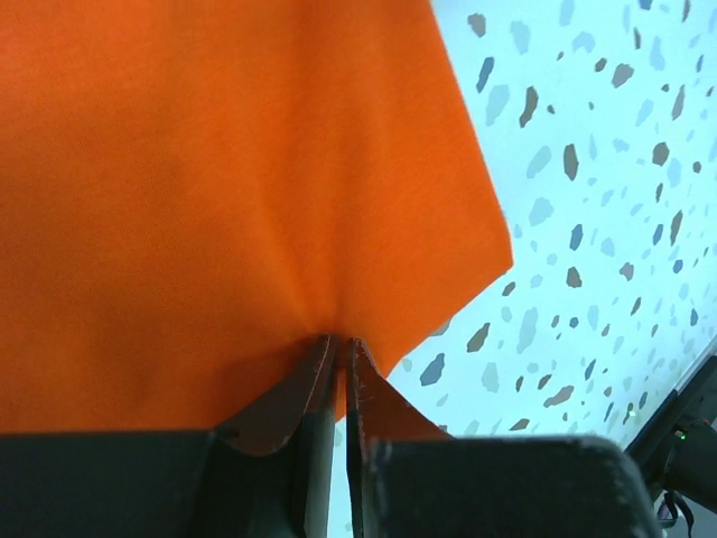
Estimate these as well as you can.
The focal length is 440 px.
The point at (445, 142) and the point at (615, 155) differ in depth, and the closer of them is the point at (445, 142).
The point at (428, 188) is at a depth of 15.1 cm.
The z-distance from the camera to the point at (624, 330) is 31.6 cm.
